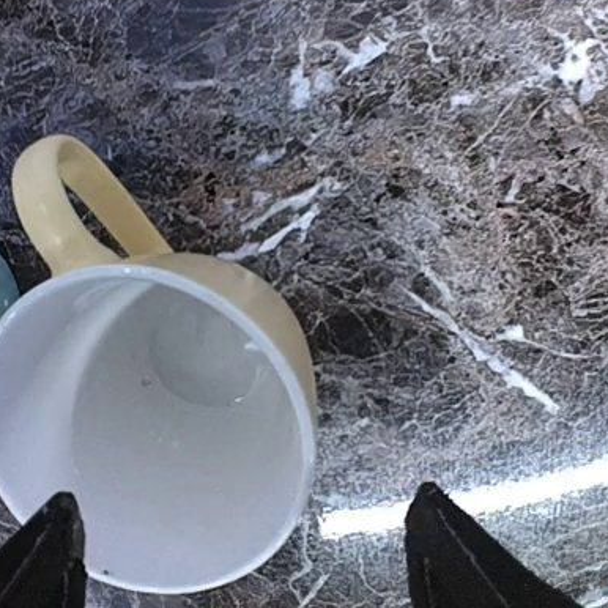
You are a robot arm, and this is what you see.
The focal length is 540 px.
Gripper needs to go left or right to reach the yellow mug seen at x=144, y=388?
left

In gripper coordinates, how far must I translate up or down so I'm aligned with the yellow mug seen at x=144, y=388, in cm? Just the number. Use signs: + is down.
4.6

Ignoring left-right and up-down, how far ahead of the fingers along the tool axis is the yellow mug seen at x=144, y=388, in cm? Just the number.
9.3

